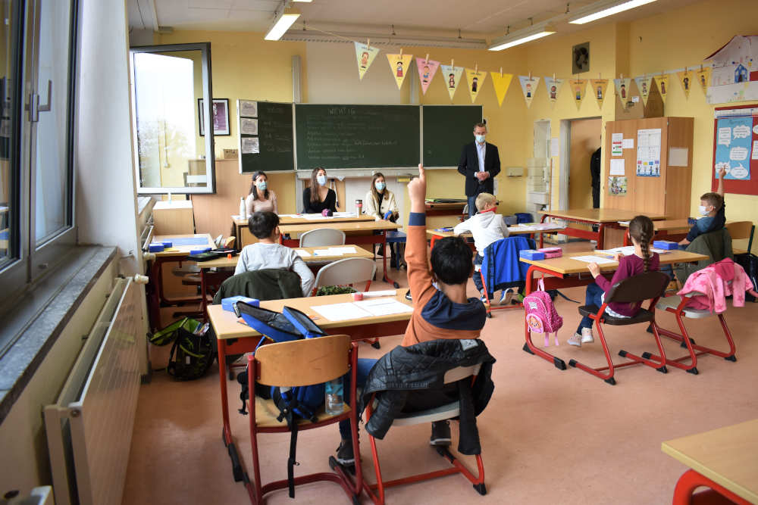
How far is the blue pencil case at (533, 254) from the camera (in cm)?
453.9
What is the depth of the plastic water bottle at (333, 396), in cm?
243.9
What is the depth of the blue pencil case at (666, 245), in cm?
483.6
